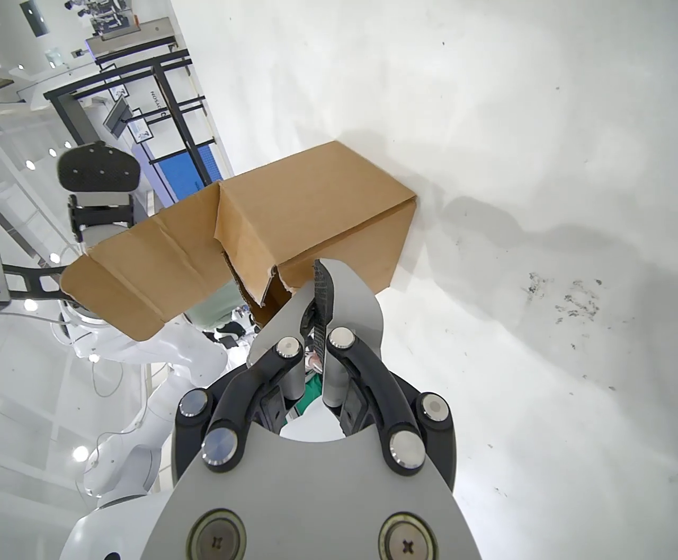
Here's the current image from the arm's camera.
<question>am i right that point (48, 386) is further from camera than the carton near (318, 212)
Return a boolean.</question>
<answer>true</answer>
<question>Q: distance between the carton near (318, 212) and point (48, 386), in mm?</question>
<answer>Just about 5443 mm.</answer>
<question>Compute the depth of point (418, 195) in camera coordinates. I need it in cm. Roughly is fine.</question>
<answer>About 13 cm.</answer>
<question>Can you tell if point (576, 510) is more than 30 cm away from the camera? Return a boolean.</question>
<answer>false</answer>
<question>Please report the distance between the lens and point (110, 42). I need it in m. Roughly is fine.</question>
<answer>About 2.74 m.</answer>
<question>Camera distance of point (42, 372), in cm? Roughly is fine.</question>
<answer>Maybe 355 cm.</answer>
